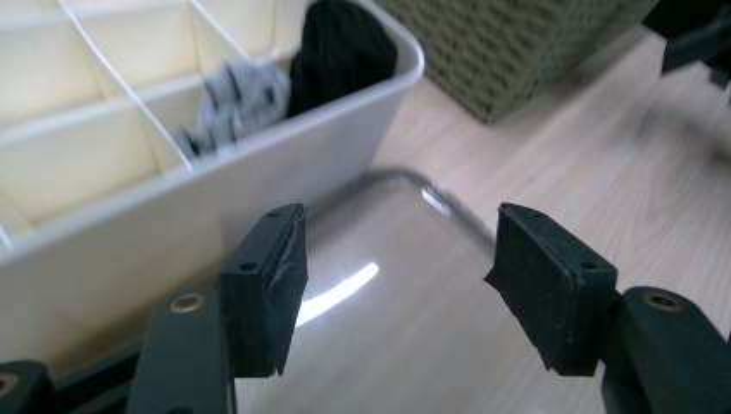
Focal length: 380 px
From the camera's point of view, is the box wall @ (111, 259) more than 8 cm away? Answer yes or no.
yes
At what distance from the camera does the point at (390, 156) appear? In cm, please. Answer in a sentence.
Measured from the camera, the point at (390, 156) is 24.4 cm away.
distance from camera to the point at (452, 352)? In cm, please. Answer in a sentence.
The z-distance from the camera to the point at (452, 352) is 18.0 cm.
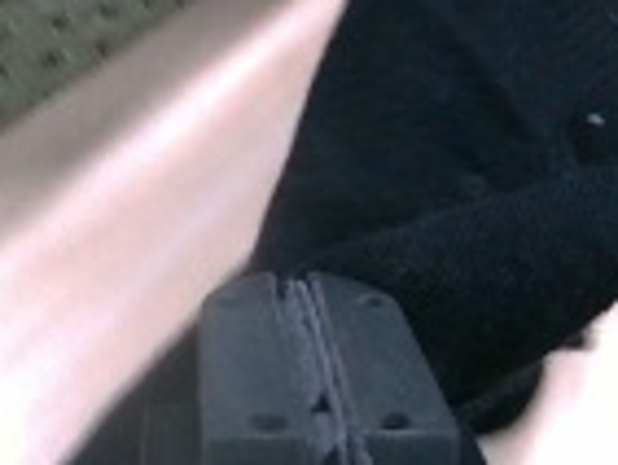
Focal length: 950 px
From the camera's point of view, is the point at (405, 274) more than 8.6 cm away? Answer yes or no.
yes
At what distance from the camera does the point at (466, 318) appear? In cm, please. Answer in a sentence.
Measured from the camera, the point at (466, 318) is 16.0 cm away.
distance from camera to the point at (401, 436)? In cm, please. Answer in a sentence.
The z-distance from the camera to the point at (401, 436) is 7.9 cm.
